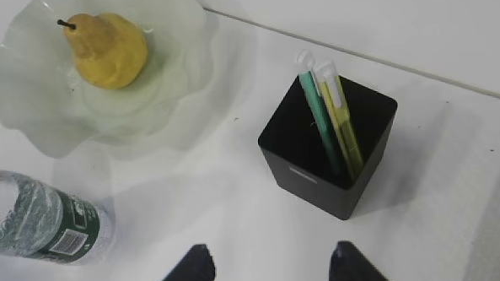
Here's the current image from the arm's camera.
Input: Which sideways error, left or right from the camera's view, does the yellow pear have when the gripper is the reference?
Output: left
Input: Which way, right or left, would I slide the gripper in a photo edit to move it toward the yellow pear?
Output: left
